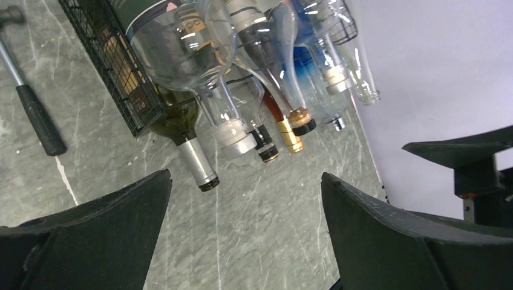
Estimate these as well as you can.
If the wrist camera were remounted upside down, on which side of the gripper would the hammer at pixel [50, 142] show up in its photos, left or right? right
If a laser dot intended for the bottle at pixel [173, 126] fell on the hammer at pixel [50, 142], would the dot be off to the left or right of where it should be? left
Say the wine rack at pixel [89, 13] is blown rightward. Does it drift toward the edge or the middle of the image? the middle
